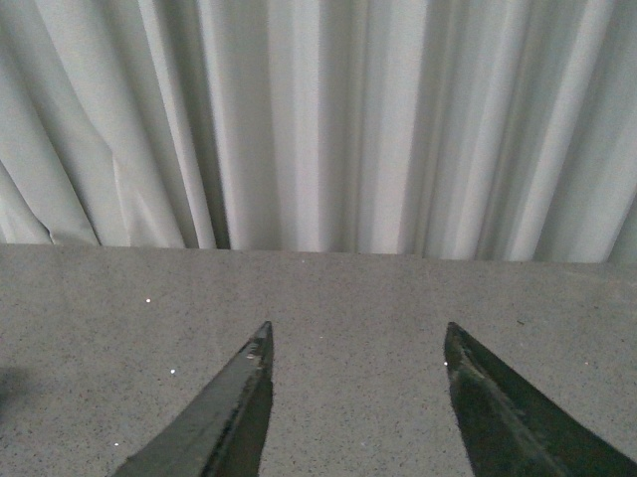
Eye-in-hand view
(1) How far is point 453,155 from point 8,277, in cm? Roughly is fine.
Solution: 72
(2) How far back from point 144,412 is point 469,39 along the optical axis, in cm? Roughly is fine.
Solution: 13
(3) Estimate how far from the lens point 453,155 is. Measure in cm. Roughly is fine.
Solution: 62
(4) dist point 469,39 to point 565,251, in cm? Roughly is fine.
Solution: 39
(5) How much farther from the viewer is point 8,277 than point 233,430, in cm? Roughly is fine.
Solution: 54
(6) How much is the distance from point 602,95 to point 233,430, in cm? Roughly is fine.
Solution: 67
